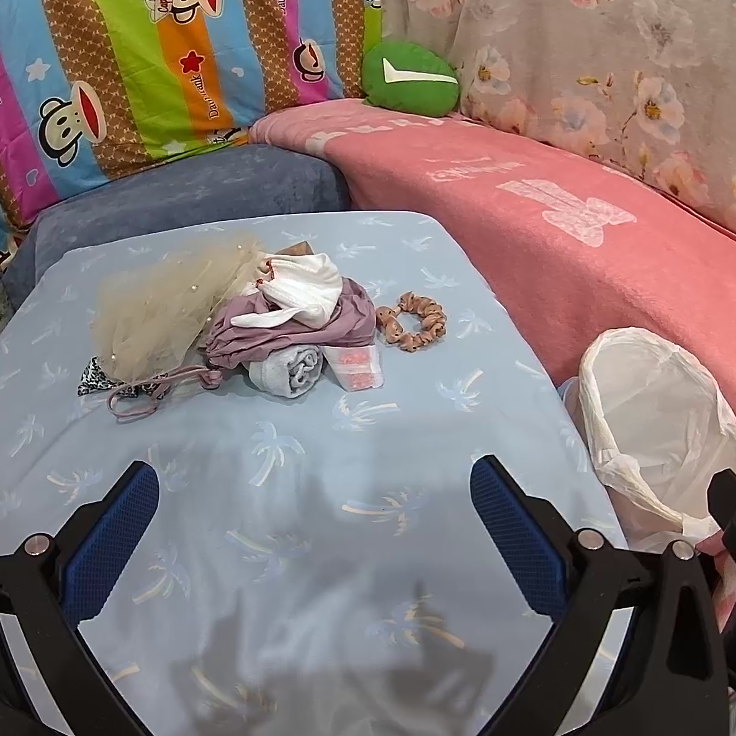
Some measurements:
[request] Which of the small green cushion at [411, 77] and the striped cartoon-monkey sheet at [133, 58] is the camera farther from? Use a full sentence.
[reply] As for the small green cushion at [411, 77] and the striped cartoon-monkey sheet at [133, 58], the farther away is the small green cushion.
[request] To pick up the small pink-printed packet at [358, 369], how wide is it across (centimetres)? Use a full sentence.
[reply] The small pink-printed packet at [358, 369] has a width of 4.3 cm.
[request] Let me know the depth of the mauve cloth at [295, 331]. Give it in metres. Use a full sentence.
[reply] From the viewpoint of this photo, the mauve cloth at [295, 331] is 0.295 m away.
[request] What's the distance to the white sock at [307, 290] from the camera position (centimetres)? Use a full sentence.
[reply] Relative to the camera, the white sock at [307, 290] sits at a depth of 32.0 cm.
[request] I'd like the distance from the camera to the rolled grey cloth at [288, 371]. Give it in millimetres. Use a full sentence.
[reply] The depth of the rolled grey cloth at [288, 371] is 291 mm.
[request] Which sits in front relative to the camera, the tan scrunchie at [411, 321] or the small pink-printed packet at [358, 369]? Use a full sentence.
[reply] Of the tan scrunchie at [411, 321] and the small pink-printed packet at [358, 369], nearest the camera position is the small pink-printed packet.
